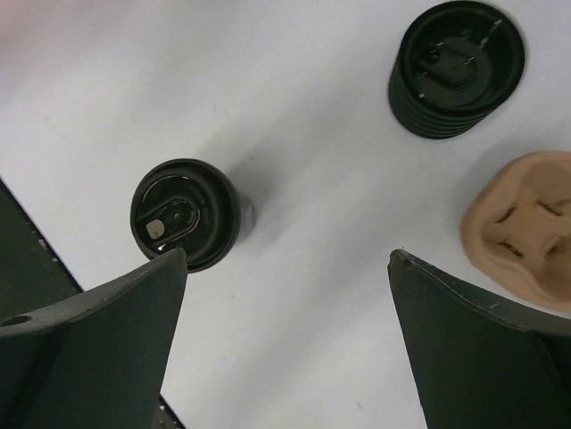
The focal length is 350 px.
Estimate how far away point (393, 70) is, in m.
0.289
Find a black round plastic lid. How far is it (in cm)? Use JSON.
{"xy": [185, 206], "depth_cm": 25.9}
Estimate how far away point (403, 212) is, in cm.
33.4
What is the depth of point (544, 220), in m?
0.289
